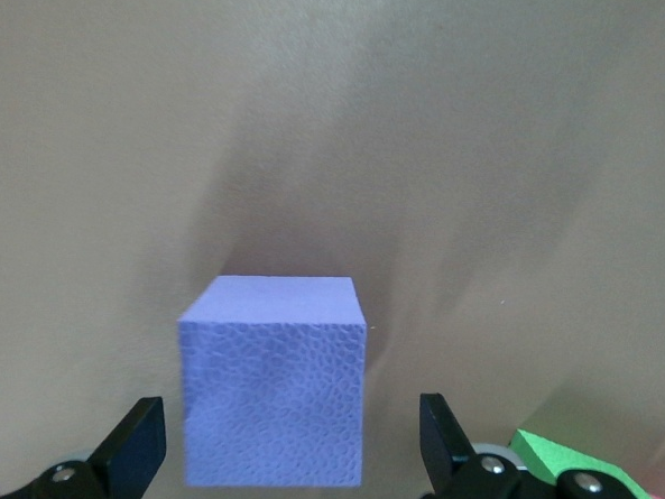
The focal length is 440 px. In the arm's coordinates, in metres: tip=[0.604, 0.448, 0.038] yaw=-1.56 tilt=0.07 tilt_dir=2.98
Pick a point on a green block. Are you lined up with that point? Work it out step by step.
Green block: pixel (546, 459)
Going straight down, the gripper lands at: (292, 403)
Gap right in the picture ≈ 0.112 m
Gap up in the picture ≈ -0.043 m
Picture right, in the arm's axes = (cos(yaw), sin(yaw)) = (cos(-1.56), sin(-1.56)) = (0.011, -1.000)
Picture up, in the arm's axes = (-sin(yaw), cos(yaw)) = (1.000, 0.011)
Move = gap right · picture right + gap up · picture up = 0.112 · (0.011, -1.000) + (-0.043) · (1.000, 0.011) = (-0.042, -0.112) m
Target = tip + move = (0.604, 0.448) + (-0.042, -0.112) = (0.562, 0.336) m
Length of the move = √((-0.042)² + (-0.112)²) = 0.120 m
Lined up (within 0.02 m)? 0.120 ≥ 0.02, so no
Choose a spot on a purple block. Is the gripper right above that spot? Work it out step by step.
Purple block: pixel (275, 344)
Going straight down, the gripper lands at: (292, 403)
Gap right in the picture ≈ -0.003 m
Gap up in the picture ≈ 0.032 m
Picture right, in the arm's axes = (cos(yaw), sin(yaw)) = (cos(-1.56), sin(-1.56)) = (0.011, -1.000)
Picture up, in the arm's axes = (-sin(yaw), cos(yaw)) = (1.000, 0.011)
Move = gap right · picture right + gap up · picture up = -0.003 · (0.011, -1.000) + 0.032 · (1.000, 0.011) = (0.032, 0.003) m
Target = tip + move = (0.604, 0.448) + (0.032, 0.003) = (0.636, 0.451) m
Length of the move = √(0.032² + 0.003²) = 0.032 m
Lined up (within 0.02 m)? 0.032 ≥ 0.02, so no
